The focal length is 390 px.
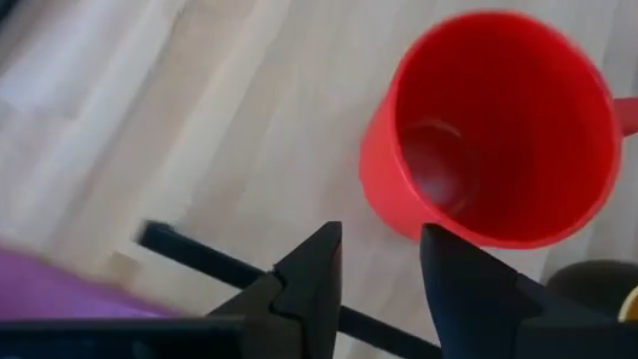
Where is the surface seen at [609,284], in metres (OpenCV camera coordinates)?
(0.216, 0.078, 0.274)

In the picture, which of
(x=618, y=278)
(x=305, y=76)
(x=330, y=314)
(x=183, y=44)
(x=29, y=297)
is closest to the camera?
(x=330, y=314)

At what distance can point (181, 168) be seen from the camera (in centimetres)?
36.1

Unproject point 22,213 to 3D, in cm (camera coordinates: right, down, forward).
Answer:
(-24.9, 2.8, 34.6)

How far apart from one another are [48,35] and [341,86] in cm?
31.0

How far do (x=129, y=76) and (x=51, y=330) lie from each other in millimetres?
384

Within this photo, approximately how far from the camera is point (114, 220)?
0.350m

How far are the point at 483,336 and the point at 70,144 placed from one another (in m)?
0.387

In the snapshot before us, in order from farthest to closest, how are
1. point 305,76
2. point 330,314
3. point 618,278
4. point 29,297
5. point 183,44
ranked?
point 183,44, point 29,297, point 618,278, point 305,76, point 330,314

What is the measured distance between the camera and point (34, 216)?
346 millimetres

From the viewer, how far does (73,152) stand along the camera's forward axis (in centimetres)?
35.8

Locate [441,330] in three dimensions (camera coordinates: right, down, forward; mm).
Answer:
(28, 34, 87)

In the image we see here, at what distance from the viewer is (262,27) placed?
0.390 m

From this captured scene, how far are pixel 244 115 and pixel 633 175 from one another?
40.9 cm

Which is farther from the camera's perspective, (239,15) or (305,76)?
(239,15)

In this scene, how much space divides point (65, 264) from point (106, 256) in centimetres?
3.3

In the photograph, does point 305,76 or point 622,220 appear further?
point 622,220

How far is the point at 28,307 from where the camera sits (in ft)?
1.062

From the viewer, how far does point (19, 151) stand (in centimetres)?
35.5

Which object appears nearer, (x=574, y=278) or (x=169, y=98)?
(x=574, y=278)

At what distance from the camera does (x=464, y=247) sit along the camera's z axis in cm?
8.6

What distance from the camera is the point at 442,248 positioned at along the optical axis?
0.087 meters

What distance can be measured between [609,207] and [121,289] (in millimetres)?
469
